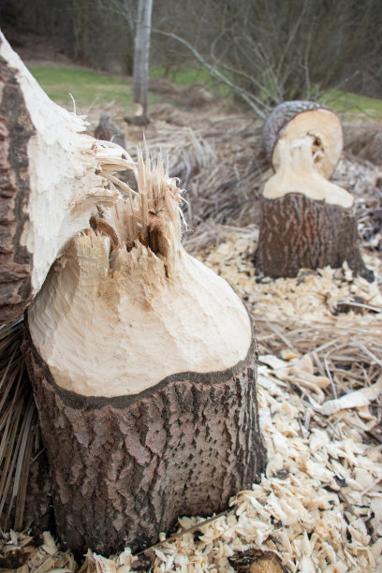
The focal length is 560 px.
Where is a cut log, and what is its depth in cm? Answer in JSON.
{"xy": [140, 378], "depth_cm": 93.2}
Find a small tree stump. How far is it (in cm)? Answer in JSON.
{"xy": [306, 237], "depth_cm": 195.0}
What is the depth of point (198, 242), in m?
2.293
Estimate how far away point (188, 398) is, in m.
0.967
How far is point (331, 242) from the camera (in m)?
1.950
